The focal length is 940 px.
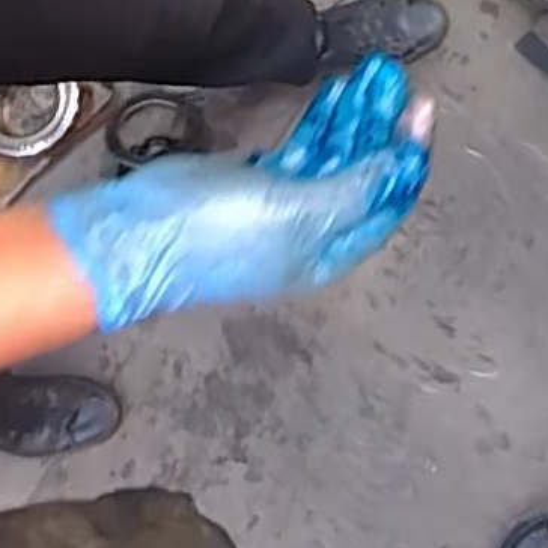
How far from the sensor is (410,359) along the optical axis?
121.3 cm

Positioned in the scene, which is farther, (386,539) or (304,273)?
(386,539)

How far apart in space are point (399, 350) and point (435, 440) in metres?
0.120

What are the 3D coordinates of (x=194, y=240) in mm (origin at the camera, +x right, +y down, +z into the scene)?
(-29, -13, 359)

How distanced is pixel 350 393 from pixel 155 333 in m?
0.259

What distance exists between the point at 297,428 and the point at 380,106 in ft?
2.810

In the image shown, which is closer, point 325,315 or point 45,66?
point 45,66

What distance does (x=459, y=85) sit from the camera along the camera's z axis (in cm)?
124.7

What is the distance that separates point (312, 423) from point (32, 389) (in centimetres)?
34.2

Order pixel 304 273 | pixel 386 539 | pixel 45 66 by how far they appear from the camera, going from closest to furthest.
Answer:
pixel 304 273 → pixel 45 66 → pixel 386 539

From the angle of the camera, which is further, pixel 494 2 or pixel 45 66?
pixel 494 2

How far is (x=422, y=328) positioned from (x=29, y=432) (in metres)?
0.495

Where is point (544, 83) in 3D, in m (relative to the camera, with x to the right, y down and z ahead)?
(0.371, -0.260, 1.236)

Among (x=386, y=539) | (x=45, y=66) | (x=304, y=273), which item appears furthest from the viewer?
(x=386, y=539)

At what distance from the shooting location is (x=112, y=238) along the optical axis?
1.177 feet

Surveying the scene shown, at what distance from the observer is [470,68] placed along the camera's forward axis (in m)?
1.247

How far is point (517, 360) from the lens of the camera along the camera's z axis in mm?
1199

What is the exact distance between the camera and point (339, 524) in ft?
3.950

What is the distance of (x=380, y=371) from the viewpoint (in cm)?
121.3

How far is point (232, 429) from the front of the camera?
1.221m

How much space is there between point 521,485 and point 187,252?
0.921m

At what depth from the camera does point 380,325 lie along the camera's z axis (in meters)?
1.220

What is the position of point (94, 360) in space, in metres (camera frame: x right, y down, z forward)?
(-0.221, 0.104, 1.241)
